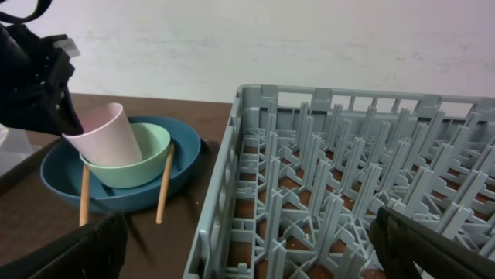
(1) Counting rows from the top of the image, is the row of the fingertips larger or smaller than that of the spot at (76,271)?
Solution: smaller
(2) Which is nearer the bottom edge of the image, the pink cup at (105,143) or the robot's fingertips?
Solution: the robot's fingertips
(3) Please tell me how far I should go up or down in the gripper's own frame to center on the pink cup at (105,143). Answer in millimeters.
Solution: 61 mm down
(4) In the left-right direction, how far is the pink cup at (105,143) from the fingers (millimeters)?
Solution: 172 mm to the left
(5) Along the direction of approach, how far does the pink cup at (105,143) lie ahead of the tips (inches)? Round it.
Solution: 8 in
